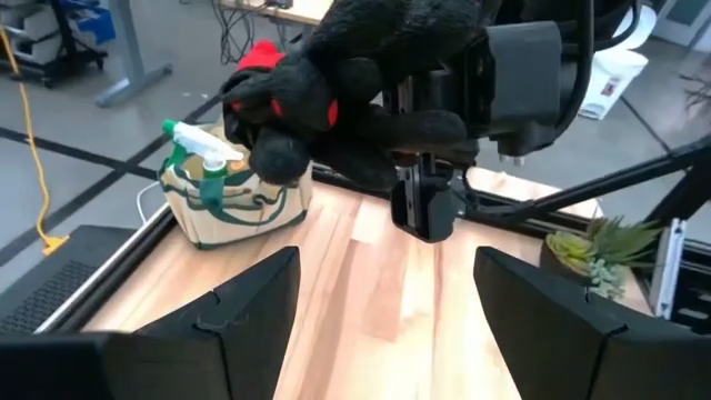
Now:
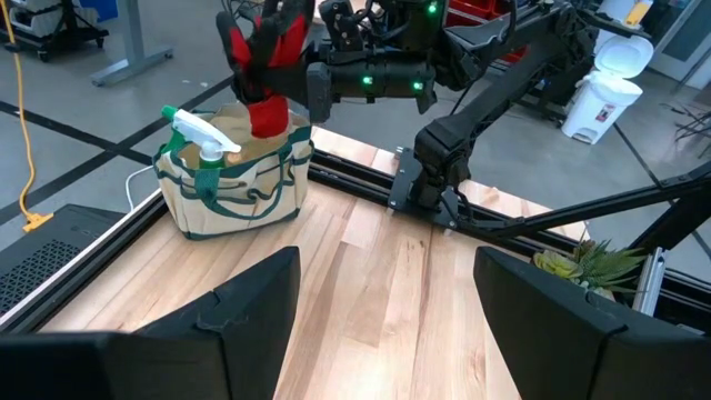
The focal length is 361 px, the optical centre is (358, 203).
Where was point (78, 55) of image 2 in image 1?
[80, 78]
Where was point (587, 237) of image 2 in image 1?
[599, 214]
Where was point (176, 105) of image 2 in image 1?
[177, 118]
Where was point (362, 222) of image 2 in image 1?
[370, 219]
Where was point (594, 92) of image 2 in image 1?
[599, 67]
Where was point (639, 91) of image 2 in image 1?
[644, 61]
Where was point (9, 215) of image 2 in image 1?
[28, 240]
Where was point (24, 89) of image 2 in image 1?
[33, 117]
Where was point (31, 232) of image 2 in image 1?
[50, 255]
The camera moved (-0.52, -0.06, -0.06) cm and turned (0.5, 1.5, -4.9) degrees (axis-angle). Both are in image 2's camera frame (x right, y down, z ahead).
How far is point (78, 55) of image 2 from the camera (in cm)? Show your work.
Match in image 1: (80, 78)
Lens distortion: small
Without the rotation = (80, 78) rotated by (-0.5, -1.5, 4.9) degrees = (77, 55)
Shift in x = 77 − 78 = -1 px, too small to triangulate
Estimated depth ≈ 246.6 cm
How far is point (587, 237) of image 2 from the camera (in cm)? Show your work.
Match in image 1: (599, 214)
Lens distortion: small
Without the rotation = (599, 214) rotated by (-0.5, -1.5, 4.9) degrees = (584, 237)
Shift in x = 584 − 587 = -3 px, too small to triangulate
Estimated depth ≈ 72.3 cm
